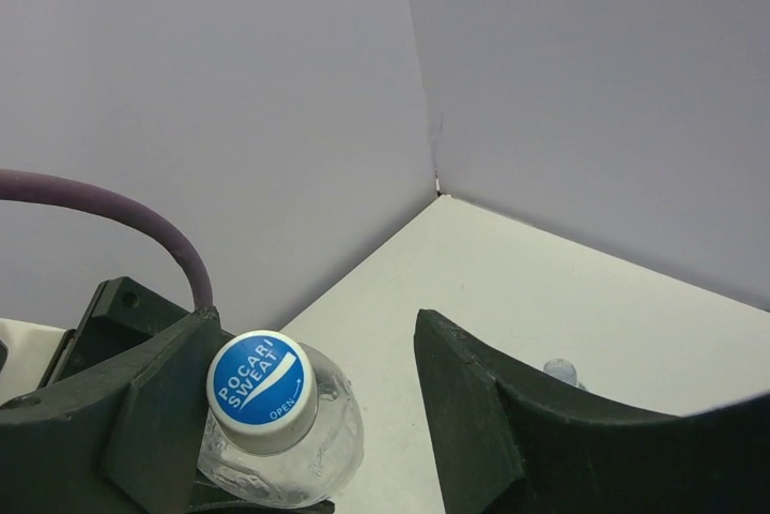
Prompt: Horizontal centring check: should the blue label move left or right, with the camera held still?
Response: right

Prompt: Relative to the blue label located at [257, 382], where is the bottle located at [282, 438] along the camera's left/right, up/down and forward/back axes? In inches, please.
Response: right by 0.3 inches, down by 0.6 inches and forward by 0.0 inches

